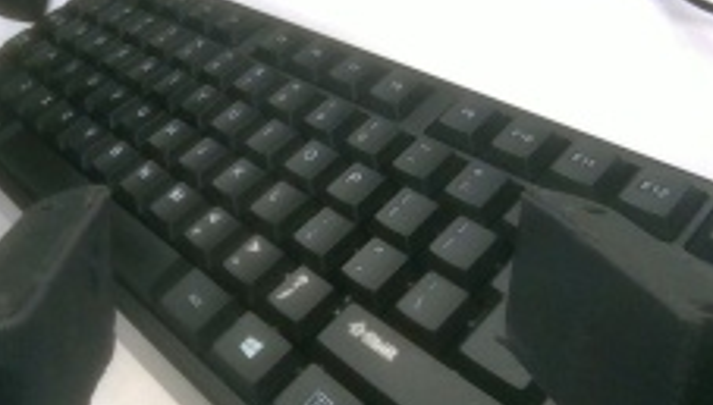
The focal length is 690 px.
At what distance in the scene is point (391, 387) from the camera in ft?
0.53

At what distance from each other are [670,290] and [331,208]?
13.6cm

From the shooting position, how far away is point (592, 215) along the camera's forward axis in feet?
0.31

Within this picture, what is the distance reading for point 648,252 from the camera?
8.5cm

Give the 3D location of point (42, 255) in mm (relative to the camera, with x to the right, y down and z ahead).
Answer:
(-36, 6, 74)

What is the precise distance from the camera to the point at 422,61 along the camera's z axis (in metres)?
0.28

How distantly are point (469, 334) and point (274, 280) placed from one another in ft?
0.18

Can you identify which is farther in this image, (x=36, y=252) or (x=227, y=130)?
(x=227, y=130)

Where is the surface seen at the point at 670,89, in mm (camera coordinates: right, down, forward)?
(104, -38, 247)

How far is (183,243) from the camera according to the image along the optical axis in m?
0.20

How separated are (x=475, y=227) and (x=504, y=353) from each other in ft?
0.12

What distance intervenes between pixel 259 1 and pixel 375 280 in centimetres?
19.8

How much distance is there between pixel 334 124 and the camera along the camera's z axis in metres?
0.22

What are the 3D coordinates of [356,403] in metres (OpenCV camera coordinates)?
(-0.001, 0.046, 0.160)

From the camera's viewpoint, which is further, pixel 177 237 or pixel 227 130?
pixel 227 130

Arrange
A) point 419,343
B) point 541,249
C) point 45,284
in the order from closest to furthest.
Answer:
point 45,284, point 541,249, point 419,343

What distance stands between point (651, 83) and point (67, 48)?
0.24m

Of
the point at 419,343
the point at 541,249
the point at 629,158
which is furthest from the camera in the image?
the point at 629,158

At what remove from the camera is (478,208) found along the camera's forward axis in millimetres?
192

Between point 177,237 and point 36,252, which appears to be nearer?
point 36,252

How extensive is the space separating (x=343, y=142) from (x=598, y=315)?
0.14m

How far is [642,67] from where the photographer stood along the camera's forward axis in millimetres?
257

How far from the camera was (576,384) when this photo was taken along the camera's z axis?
3.52 inches
